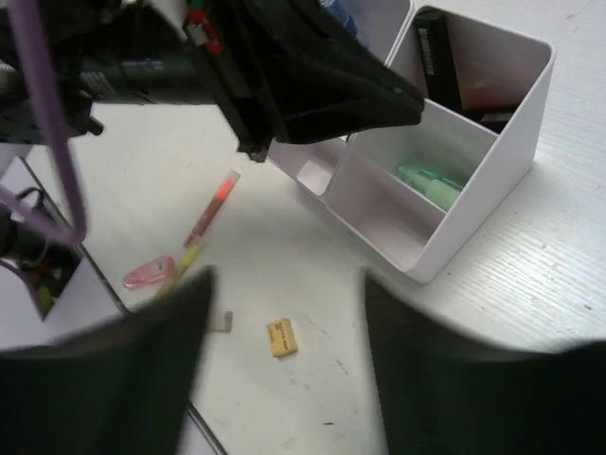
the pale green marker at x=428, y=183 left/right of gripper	right
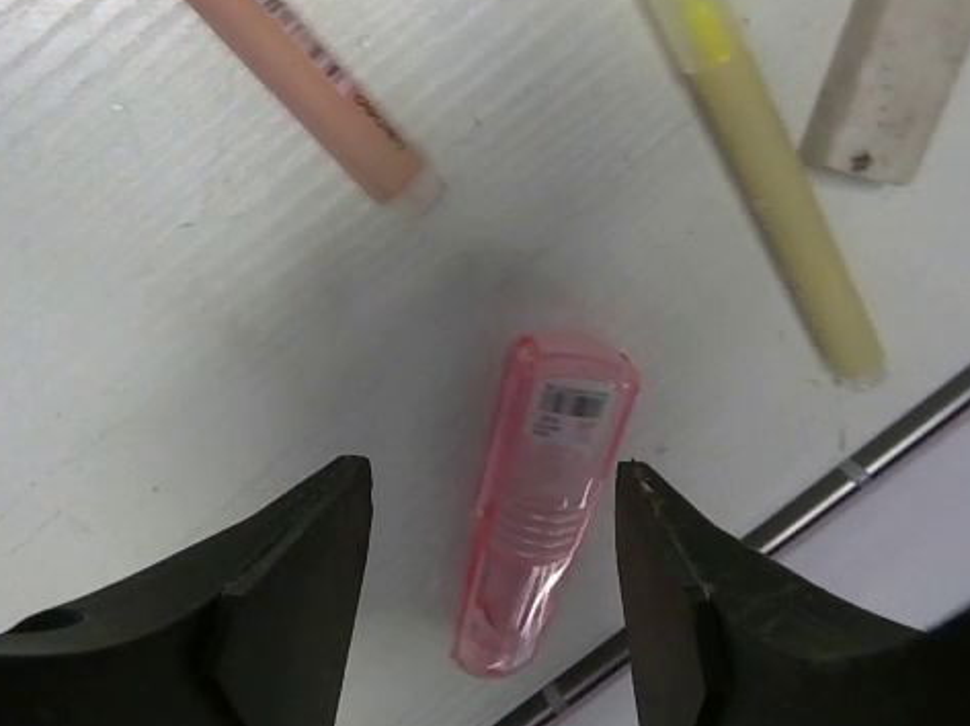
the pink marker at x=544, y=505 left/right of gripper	right
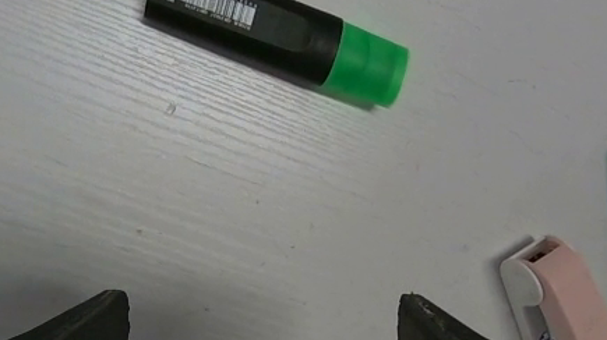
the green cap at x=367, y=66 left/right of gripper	right
